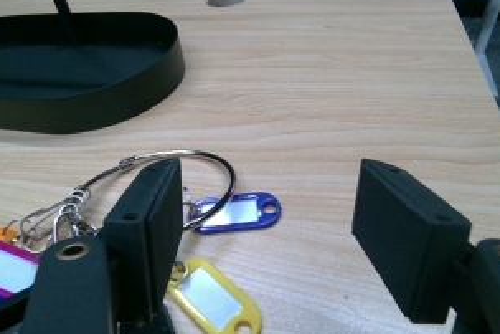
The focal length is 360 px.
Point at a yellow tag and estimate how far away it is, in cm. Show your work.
Pixel: (220, 308)
Opposite edges: (197, 323), (234, 287)
Size in pixels = √((234 − 197)² + (323 − 287)²) = 52 px
Real size ≈ 2.0 cm
Depth = focal length × real size ÷ size in pixels = 360 × 2.0 ÷ 52 = 13.8 cm
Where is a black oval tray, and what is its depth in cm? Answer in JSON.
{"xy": [18, 71], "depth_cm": 34.7}
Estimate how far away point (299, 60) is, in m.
0.30
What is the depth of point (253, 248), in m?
0.17
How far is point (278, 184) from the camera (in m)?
0.20
